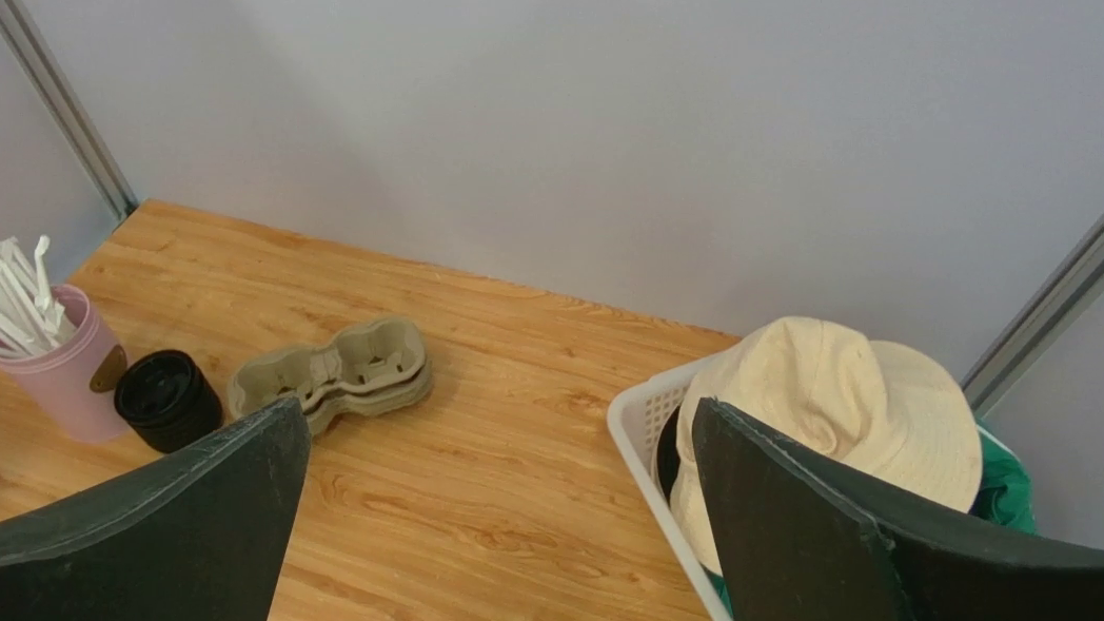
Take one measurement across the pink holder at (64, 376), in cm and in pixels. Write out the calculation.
Physical size ≈ 10.6 cm
Opposite edges: (42, 408), (114, 335)
Apparent size = √((114 - 42)² + (408 - 335)²) = 103 px
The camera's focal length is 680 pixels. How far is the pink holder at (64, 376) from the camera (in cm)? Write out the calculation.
Depth = focal length · physical size / apparent size = 680 · 10.6 / 103 = 70.0 cm
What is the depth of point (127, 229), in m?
1.007
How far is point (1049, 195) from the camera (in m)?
0.584
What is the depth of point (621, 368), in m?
0.817
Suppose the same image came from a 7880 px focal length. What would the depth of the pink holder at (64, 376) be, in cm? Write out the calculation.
Depth = focal length · physical size / apparent size = 7880 · 10.6 / 103 = 811.0 cm
